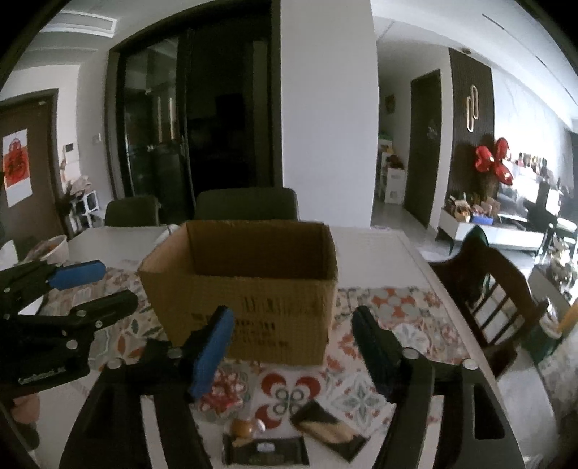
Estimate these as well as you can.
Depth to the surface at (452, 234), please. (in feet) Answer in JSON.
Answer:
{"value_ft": 6.0}
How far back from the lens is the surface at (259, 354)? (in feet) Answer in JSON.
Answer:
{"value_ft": 0.9}
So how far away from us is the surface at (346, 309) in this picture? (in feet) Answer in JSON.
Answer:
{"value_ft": 1.2}
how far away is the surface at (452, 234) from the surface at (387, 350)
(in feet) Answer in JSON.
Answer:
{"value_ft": 7.8}
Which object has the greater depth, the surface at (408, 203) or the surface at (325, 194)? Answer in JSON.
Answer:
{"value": "surface at (408, 203)"}
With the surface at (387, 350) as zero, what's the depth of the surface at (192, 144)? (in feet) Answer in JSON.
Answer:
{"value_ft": 4.4}
